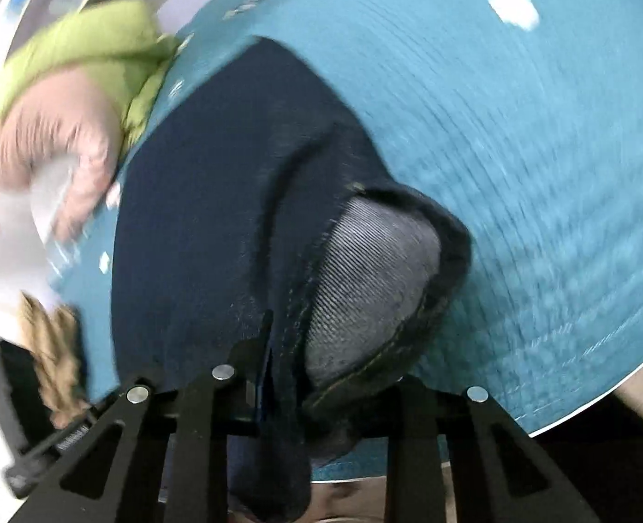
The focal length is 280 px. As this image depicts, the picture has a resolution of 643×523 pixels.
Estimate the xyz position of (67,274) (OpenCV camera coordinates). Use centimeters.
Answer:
(-83.1, 5.5, 65.2)

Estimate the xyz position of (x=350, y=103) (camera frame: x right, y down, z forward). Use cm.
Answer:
(2.3, -11.8, 18.7)

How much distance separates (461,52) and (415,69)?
0.040 metres

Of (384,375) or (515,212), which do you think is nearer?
(384,375)

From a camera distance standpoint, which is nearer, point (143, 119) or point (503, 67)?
point (503, 67)

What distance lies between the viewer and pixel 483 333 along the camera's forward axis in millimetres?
114

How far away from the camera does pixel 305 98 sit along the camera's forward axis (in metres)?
0.188

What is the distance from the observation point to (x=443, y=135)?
0.479ft

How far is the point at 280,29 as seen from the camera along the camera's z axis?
27.9cm

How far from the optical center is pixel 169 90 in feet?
1.500

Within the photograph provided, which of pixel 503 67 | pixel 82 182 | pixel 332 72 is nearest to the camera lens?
pixel 503 67

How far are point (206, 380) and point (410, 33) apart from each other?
0.882 feet

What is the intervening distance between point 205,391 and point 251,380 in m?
0.014

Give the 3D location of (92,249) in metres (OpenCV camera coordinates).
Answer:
(-0.550, -0.024, 0.517)

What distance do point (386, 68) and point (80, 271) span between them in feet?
2.682

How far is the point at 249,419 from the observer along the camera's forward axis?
0.062m

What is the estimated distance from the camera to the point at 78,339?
46.4 cm

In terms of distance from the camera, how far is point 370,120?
17.5cm

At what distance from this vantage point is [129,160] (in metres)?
0.476

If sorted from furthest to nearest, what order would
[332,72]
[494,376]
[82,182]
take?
[82,182] > [332,72] > [494,376]

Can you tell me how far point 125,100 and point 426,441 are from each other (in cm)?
70.5

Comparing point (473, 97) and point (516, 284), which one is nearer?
point (516, 284)

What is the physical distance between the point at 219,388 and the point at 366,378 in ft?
0.133
